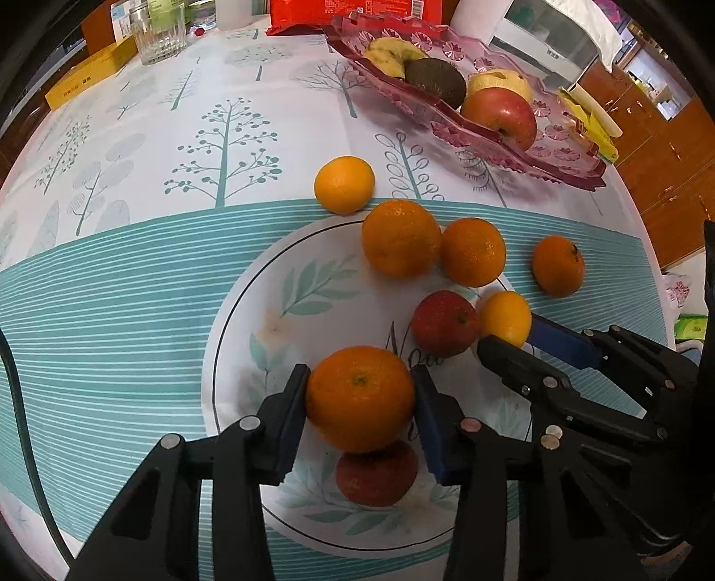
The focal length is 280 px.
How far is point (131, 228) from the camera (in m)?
0.13
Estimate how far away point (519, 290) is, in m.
0.17
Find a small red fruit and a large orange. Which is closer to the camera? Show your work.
Small red fruit: at (445, 321), depth ≈ 12.1 cm
Large orange: at (361, 390), depth ≈ 9.5 cm
Compare the depths: 9.5 < 12.1
Closer: large orange
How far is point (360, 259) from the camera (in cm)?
15.1
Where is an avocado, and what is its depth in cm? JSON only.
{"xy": [433, 75], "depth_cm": 14.8}
